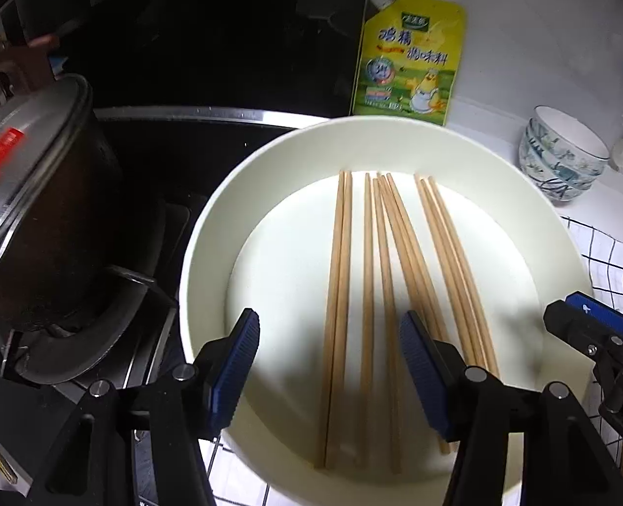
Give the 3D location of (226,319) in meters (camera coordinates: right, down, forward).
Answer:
(-0.060, 0.047, 0.201)

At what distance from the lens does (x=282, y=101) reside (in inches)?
12.88

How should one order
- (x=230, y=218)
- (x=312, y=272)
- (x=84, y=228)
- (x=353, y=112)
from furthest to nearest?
(x=353, y=112) > (x=312, y=272) > (x=230, y=218) > (x=84, y=228)

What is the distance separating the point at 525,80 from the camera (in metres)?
0.279

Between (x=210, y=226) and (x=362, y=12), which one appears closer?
(x=210, y=226)

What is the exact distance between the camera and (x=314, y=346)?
0.639ft

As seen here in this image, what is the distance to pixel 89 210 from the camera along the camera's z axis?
0.499 ft

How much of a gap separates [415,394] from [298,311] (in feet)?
0.328

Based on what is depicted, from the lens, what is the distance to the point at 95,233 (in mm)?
162

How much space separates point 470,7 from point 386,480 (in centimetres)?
46.6

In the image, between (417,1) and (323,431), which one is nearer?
(323,431)

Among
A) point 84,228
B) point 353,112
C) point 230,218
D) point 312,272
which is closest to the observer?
point 84,228

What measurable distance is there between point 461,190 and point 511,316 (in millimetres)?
129

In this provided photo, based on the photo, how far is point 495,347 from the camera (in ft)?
0.638

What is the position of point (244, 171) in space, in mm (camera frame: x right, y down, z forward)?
(-47, -56, 197)

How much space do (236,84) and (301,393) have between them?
33.4 cm

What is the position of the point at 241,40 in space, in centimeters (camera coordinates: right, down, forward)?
(-8.1, -23.1, 26.4)

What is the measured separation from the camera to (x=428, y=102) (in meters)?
0.326

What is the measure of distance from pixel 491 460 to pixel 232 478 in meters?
0.187

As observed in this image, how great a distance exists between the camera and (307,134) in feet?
0.727

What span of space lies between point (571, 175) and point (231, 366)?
37.1 centimetres

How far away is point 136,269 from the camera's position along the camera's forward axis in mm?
188

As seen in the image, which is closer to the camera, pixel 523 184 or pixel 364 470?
pixel 364 470
